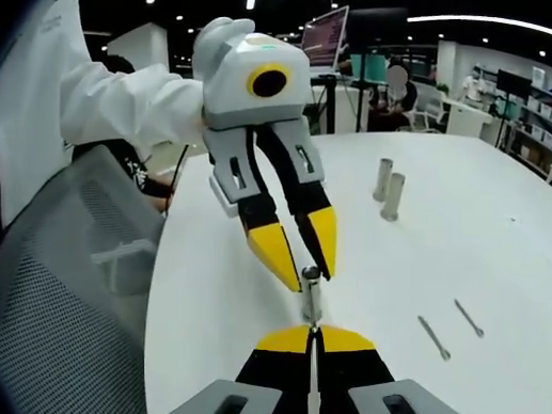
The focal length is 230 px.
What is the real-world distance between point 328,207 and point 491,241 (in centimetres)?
28.7

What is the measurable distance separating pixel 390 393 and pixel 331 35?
81.2 cm

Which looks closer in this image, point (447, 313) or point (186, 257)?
point (447, 313)

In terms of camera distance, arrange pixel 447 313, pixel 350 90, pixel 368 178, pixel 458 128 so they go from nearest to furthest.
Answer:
pixel 447 313, pixel 368 178, pixel 350 90, pixel 458 128

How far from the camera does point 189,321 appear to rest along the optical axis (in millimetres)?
187

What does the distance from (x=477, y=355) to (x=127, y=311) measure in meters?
0.380

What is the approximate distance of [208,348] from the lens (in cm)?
16.3

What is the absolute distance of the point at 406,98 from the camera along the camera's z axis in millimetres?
1875

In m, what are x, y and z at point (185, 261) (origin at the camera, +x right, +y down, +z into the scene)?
(-0.112, 0.064, 0.255)

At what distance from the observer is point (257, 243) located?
5.37 inches

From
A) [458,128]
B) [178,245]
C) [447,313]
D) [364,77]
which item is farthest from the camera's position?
[458,128]

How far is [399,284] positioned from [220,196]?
0.623 feet

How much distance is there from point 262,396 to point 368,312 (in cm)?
16.4

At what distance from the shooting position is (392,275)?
206 millimetres

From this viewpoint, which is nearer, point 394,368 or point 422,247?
point 394,368

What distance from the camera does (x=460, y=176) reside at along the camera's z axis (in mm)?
383

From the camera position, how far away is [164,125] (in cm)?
21.5

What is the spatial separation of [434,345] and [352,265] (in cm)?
12.2

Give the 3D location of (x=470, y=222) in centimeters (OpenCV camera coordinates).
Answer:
(30.2, 1.7, 25.7)

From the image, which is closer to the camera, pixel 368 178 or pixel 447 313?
pixel 447 313

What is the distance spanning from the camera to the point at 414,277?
0.651 ft

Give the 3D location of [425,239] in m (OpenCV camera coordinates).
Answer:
(0.191, 0.039, 0.242)

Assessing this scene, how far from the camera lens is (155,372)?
0.140 meters
